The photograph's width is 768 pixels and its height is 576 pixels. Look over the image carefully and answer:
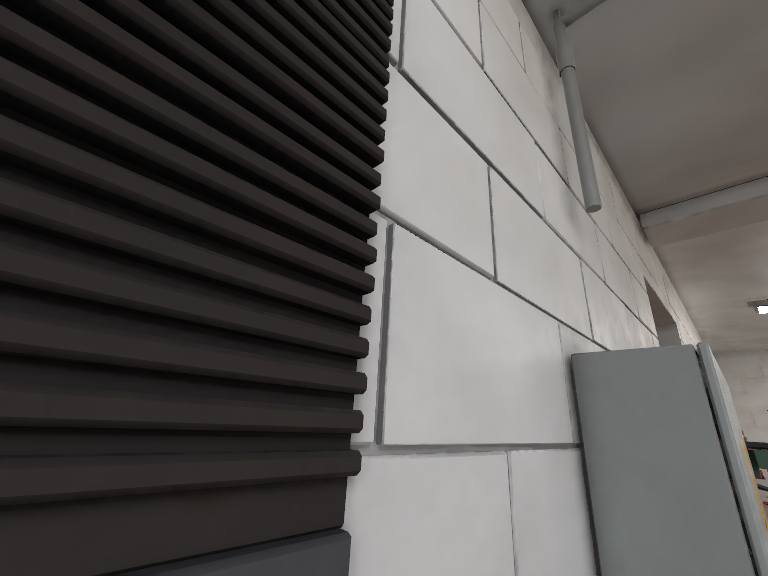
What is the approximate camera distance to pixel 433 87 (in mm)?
435

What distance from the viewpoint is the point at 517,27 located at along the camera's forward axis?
0.833 m

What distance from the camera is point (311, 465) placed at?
0.618ft

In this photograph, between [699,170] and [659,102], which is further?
[699,170]

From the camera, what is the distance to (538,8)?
98.6 cm

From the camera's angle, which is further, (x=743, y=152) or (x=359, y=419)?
(x=743, y=152)

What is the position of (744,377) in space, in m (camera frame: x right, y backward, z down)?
(4.749, -4.518, 1.179)

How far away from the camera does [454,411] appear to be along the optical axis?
320 millimetres

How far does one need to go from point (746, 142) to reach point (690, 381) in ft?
5.187

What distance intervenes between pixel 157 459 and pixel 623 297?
1240 millimetres

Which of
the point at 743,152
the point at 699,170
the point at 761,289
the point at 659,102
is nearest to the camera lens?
the point at 659,102

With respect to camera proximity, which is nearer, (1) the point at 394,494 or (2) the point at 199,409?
(2) the point at 199,409

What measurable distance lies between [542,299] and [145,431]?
0.544 m

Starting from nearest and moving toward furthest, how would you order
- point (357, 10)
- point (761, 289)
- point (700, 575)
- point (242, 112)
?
1. point (242, 112)
2. point (357, 10)
3. point (700, 575)
4. point (761, 289)

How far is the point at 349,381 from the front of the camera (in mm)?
219

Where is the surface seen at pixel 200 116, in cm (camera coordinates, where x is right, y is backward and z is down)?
(-10.7, -20.0, -10.0)

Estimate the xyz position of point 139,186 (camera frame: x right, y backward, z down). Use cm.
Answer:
(-11.2, -15.7, -4.7)

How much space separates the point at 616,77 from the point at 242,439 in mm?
1532

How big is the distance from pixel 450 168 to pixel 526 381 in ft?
0.945

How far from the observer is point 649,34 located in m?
1.034

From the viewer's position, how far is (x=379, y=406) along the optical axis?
0.264 meters

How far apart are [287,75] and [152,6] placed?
0.078 meters

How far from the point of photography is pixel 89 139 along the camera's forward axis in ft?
0.510
